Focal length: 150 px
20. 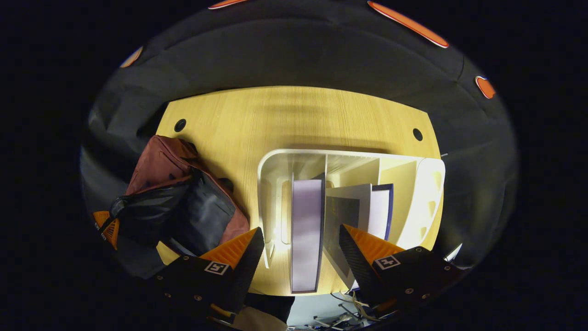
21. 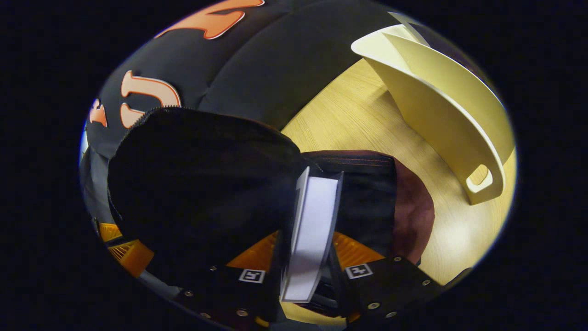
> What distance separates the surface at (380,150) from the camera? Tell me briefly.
10.1 in, roughly.
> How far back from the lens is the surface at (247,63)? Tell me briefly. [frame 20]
Close to 9.7 in.
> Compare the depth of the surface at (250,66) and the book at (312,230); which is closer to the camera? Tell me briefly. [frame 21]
Going with the book at (312,230).
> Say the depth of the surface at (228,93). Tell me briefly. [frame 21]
About 13.2 in.
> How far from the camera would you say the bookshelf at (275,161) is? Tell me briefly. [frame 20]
Looks like 8.8 in.
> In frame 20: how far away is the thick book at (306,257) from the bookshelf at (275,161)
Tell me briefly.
6.2 in or so.
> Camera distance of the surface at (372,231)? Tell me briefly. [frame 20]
I'd estimate 5.0 in.
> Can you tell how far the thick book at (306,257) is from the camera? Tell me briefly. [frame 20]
It's roughly 5.0 in from the lens.
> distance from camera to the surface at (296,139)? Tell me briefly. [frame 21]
I'd estimate 19.6 in.
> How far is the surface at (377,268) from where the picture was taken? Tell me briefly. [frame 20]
It's roughly 2.4 in from the lens.
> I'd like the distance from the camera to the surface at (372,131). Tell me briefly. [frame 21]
Around 11.0 in.
